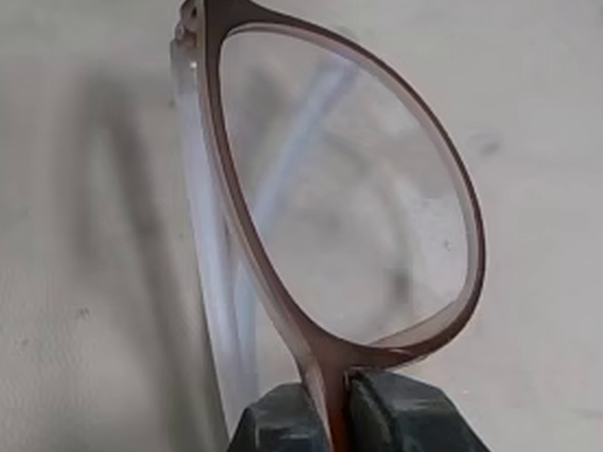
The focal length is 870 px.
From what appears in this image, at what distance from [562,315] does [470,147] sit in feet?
0.112

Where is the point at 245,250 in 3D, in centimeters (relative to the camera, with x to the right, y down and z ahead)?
(-0.7, 0.3, 11.3)

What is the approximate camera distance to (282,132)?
0.444 feet

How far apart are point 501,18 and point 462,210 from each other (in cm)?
5.6

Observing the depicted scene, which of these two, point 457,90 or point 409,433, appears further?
point 457,90

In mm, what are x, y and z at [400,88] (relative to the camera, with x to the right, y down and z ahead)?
(15, -21, 138)

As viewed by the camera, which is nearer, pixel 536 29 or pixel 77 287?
pixel 77 287

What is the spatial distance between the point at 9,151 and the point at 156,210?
2.5 cm

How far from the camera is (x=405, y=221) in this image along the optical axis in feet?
0.433

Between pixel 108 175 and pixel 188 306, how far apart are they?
26mm

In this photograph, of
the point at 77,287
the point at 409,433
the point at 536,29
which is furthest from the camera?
the point at 536,29

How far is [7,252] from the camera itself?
0.420ft

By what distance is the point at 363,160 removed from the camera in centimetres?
13.7

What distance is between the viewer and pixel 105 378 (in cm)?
12.2

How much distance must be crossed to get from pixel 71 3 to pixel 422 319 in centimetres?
8.4

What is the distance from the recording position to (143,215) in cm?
13.7

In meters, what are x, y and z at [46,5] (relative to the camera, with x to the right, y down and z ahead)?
(-0.045, -0.039, 0.152)

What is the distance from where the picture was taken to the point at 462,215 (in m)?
0.131

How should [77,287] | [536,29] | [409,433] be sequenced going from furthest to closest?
[536,29]
[77,287]
[409,433]

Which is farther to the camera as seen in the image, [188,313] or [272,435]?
[188,313]

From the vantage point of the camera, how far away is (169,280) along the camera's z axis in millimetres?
133

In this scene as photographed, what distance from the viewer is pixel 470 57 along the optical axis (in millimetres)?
165
